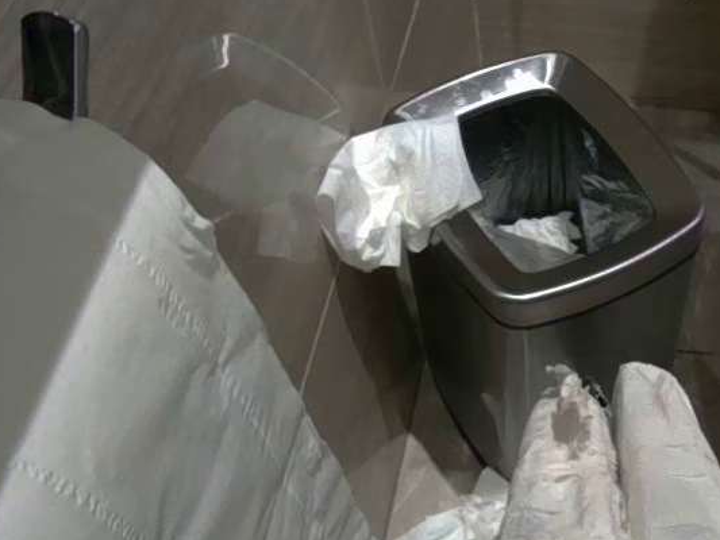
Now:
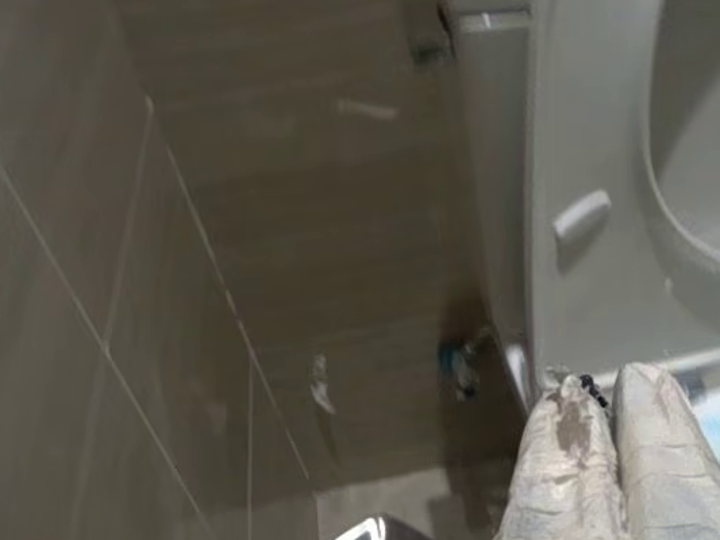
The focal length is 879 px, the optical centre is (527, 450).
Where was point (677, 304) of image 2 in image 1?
out of view
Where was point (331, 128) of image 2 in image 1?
out of view
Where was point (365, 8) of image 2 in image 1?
out of view
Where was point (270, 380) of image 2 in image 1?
out of view
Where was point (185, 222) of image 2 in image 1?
out of view
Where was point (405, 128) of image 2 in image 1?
out of view
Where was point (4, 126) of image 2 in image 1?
out of view
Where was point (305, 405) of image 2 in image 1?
out of view
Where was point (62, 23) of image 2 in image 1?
out of view
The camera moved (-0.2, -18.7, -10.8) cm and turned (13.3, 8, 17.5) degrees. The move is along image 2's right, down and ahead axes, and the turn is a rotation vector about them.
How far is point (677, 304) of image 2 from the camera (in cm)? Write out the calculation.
Same point in image 1: out of view, so can't triangulate
Depth by eye: about 65.8 cm
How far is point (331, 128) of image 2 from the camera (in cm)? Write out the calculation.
Same point in image 1: out of view, so can't triangulate
Depth by eye: about 85.9 cm
